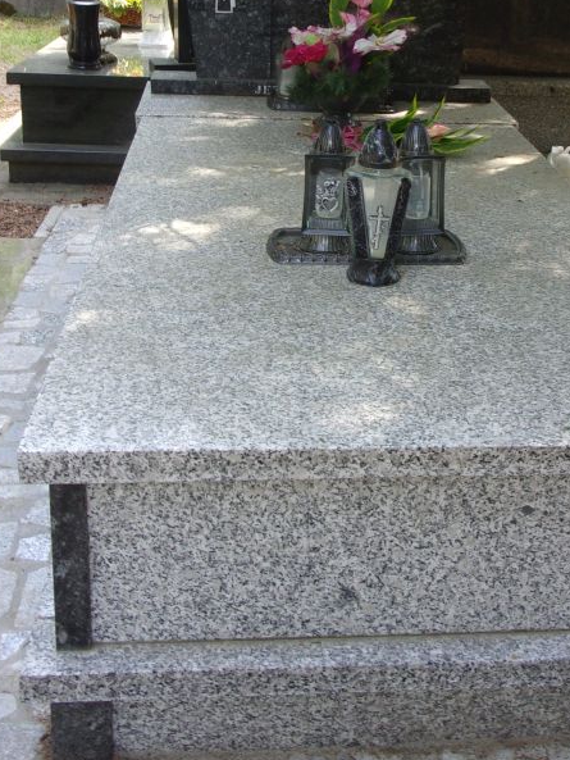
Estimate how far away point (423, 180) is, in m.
2.30
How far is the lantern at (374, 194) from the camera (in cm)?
221.1
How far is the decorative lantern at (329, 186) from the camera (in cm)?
232.3
